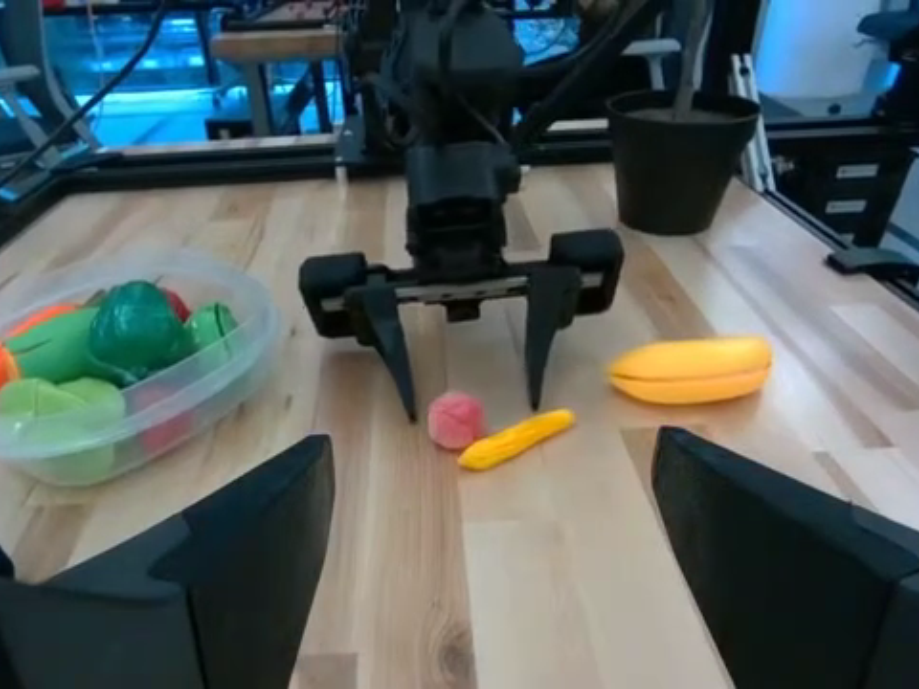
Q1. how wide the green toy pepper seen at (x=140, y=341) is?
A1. That'd be about 4.7 centimetres.

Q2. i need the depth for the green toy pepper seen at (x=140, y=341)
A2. Estimated at 31.1 centimetres.

